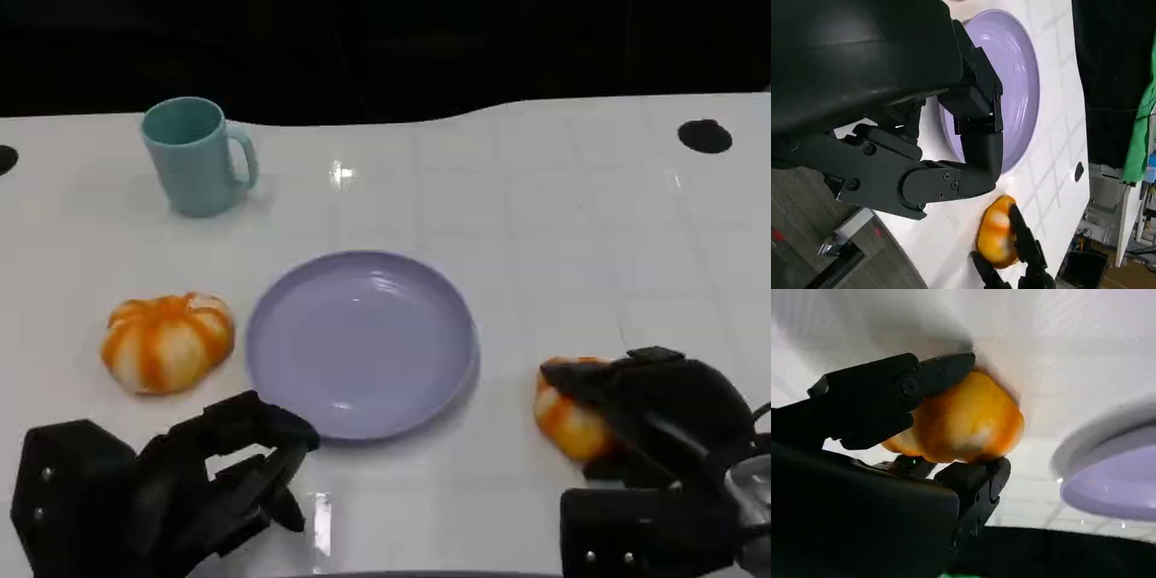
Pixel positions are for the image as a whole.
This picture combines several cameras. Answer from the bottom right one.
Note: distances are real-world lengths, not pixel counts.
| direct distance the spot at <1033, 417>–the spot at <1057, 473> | 0.107 m |
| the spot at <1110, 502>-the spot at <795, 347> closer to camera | The spot at <795, 347> |
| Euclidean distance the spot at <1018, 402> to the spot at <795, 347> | 0.155 m |
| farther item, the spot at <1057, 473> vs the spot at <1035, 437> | The spot at <1057, 473> |
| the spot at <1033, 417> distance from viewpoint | 0.179 m |
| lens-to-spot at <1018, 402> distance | 0.167 m |
